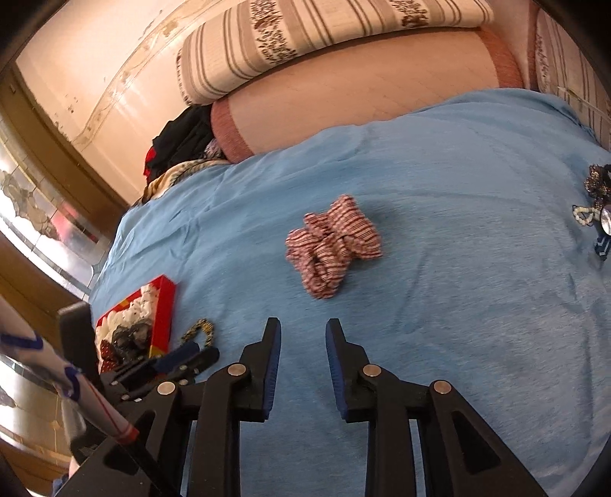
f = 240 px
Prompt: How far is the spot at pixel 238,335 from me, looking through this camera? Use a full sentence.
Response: The depth of the spot at pixel 238,335 is 23.5 cm.

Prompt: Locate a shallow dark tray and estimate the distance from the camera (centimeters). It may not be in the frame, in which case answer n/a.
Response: n/a

